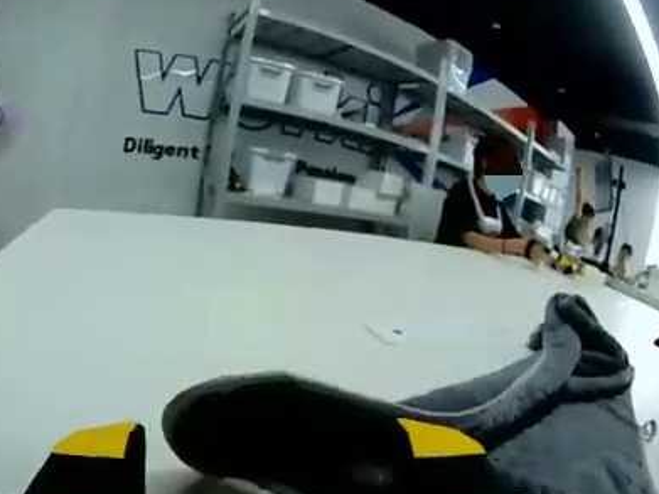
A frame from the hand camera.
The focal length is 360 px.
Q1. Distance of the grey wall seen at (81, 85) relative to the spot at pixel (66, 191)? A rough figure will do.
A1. 72 cm

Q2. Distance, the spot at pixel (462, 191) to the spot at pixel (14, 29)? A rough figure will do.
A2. 277 cm

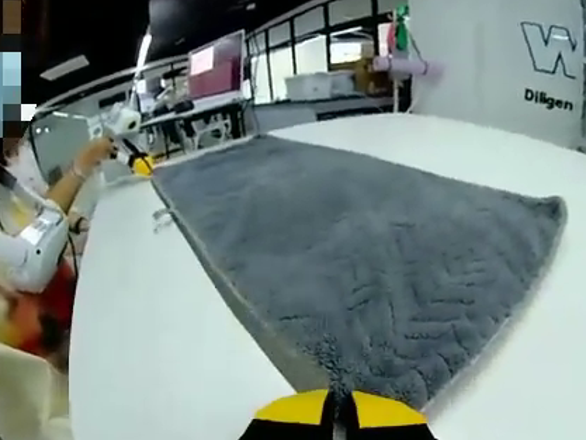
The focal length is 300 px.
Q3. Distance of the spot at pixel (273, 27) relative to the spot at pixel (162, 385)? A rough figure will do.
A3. 669 cm

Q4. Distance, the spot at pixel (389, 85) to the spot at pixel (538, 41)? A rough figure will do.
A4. 161 cm

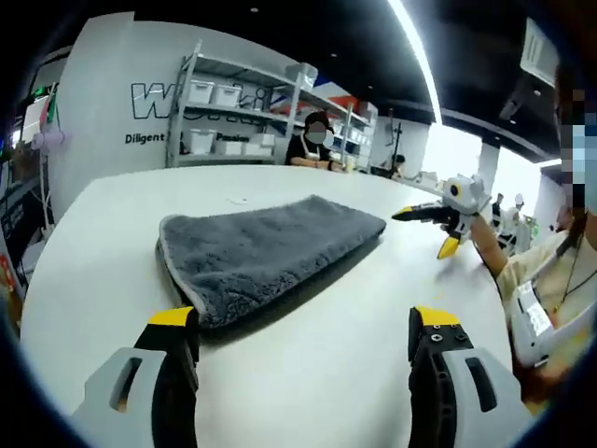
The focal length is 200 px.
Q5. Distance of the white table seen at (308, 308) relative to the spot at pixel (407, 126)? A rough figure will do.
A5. 651 cm

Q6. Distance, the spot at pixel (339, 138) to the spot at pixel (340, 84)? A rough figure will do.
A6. 153 cm

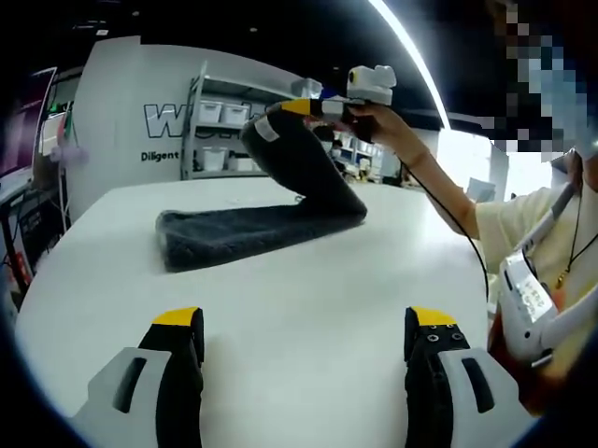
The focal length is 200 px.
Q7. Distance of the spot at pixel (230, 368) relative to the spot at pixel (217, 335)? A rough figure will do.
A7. 3 cm

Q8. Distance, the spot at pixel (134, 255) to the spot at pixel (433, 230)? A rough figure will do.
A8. 63 cm

